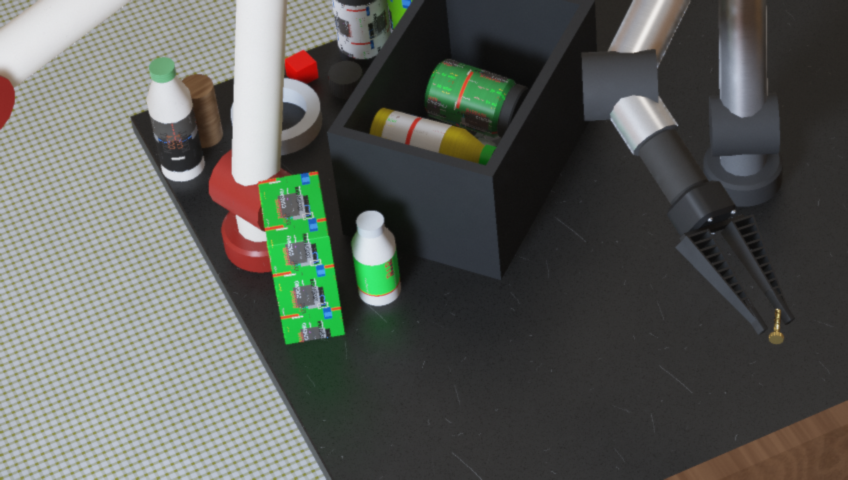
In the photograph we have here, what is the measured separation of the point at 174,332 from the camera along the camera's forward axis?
3.717m

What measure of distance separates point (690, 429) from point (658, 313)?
166mm

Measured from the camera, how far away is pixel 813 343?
2749 millimetres

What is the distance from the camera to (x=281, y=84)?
8.995ft

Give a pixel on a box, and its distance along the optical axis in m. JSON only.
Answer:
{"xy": [301, 257], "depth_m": 2.707}

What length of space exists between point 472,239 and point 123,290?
3.589 ft

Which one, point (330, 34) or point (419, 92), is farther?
point (330, 34)

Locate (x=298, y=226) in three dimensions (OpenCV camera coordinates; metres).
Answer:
(-0.135, -0.015, 2.702)

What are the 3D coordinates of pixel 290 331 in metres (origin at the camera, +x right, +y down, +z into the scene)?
(-0.149, 0.102, 2.792)

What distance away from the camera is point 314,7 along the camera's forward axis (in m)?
4.172

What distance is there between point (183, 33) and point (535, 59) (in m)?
1.283

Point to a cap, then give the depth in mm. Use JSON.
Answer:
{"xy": [344, 78], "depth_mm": 3052}

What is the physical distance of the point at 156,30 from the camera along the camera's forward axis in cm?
416.5

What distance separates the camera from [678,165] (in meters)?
2.504

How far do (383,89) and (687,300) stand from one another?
1.387 ft

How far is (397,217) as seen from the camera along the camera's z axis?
2.845 m

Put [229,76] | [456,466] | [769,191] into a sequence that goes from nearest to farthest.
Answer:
[456,466], [769,191], [229,76]

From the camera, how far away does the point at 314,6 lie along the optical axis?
417.3 centimetres

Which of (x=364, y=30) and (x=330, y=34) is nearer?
(x=364, y=30)
